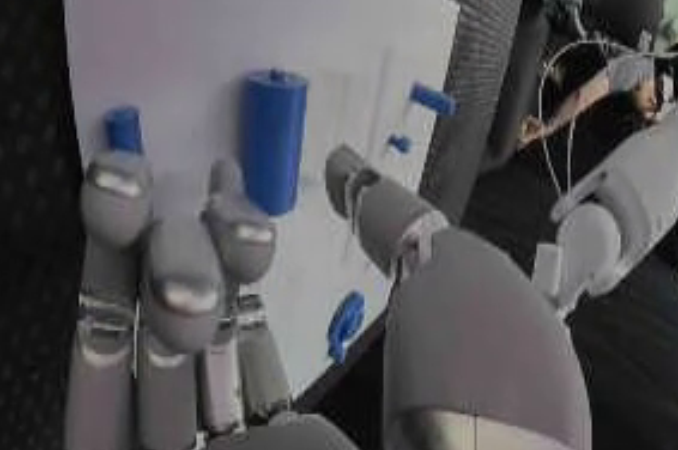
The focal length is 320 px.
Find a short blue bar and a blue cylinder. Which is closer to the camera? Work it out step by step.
Short blue bar: pixel (125, 130), depth ≈ 11.1 cm
Blue cylinder: pixel (274, 135), depth ≈ 15.0 cm
Compare the depths: 11.1 < 15.0
Closer to the camera: short blue bar
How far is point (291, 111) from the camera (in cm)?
14.7
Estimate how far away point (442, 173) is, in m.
0.480
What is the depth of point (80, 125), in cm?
11.0
